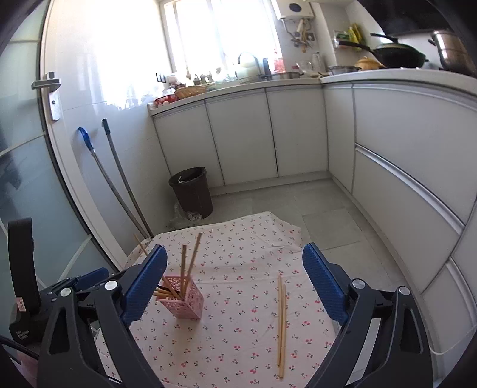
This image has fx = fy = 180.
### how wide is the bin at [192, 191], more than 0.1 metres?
yes

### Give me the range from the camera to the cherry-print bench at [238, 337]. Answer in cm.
31.6 centimetres

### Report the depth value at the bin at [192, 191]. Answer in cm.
110.5 centimetres

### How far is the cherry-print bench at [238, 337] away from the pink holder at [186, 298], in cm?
14.5 centimetres

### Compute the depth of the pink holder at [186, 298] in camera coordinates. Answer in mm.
335 millimetres

